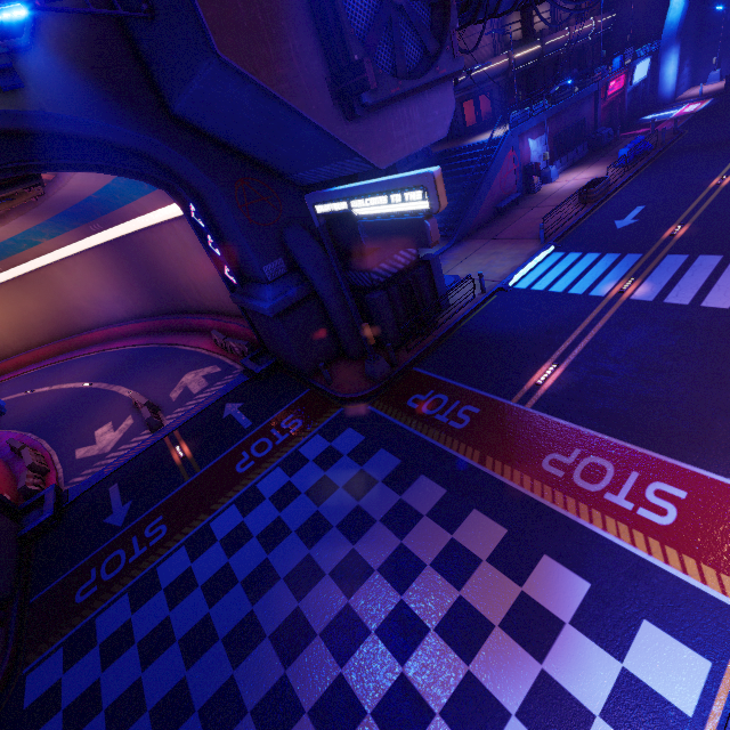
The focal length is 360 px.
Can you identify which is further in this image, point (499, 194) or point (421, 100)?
point (499, 194)

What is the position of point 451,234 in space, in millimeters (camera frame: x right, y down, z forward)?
(5692, -8632, 24125)

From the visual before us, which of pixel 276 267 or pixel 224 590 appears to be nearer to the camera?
pixel 224 590

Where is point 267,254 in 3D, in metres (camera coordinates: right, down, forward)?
(-3.90, -4.40, 14.60)

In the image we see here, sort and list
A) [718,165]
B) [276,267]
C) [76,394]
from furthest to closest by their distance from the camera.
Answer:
1. [76,394]
2. [718,165]
3. [276,267]

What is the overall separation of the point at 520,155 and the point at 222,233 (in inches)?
901

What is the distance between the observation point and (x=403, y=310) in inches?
633

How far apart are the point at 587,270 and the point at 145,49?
710 inches

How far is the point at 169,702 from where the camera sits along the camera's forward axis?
8070 millimetres

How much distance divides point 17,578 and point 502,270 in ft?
77.2

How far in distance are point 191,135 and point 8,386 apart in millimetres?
36439

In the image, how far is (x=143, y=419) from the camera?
19.5 m

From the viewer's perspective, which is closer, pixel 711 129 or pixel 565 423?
pixel 565 423

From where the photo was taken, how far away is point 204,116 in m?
11.0

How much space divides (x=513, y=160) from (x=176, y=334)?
2845cm

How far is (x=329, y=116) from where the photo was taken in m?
9.58

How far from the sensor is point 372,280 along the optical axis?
15.2m

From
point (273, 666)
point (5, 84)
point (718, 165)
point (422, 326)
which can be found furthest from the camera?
point (718, 165)

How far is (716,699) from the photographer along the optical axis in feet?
18.3

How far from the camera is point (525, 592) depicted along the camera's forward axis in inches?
295

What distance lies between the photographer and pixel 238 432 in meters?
15.5

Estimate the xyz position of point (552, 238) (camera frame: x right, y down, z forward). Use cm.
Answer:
(1029, -691, 2002)

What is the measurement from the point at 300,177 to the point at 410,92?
17.0 feet
